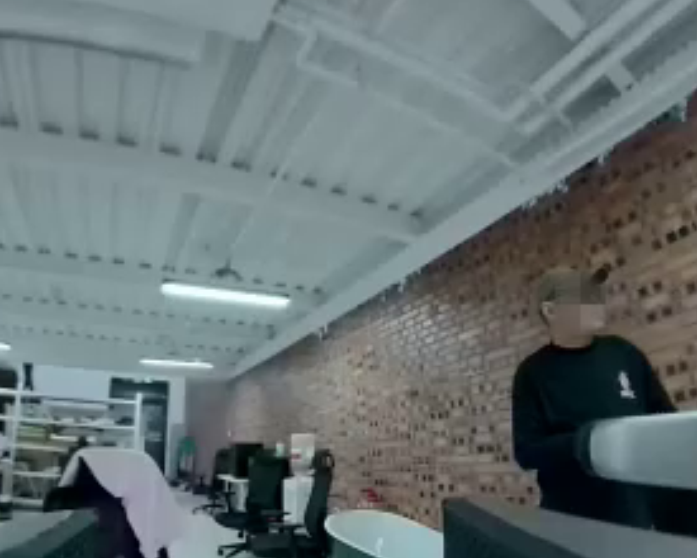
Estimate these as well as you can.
Okay, the garment at <143, 495> versus point <343, 498>: which one's closer to the camera?
[A] point <343, 498>
[B] the garment at <143, 495>
-> B
Looking at this photo, what's the depth of point <36, 265>?
[A] 29.1 feet
[B] 16.8 feet
[C] 9.7 feet
-> C
between point <135, 191> and point <105, 46> which is further from camera
[A] point <105, 46>
[B] point <135, 191>
-> B
Which is closer to where the photo was taken from, point <330, 16> or point <401, 465>?
[A] point <401, 465>
[B] point <330, 16>
-> B
I want to know how far point <239, 467> is from the camera.
[A] 10.7 feet
[B] 15.2 feet
[C] 21.6 feet
-> B
Not the pixel distance, the real one: how far is the garment at <143, 495> from point <36, 265>?
[A] 19.3 feet
[B] 9.9 feet
-> B
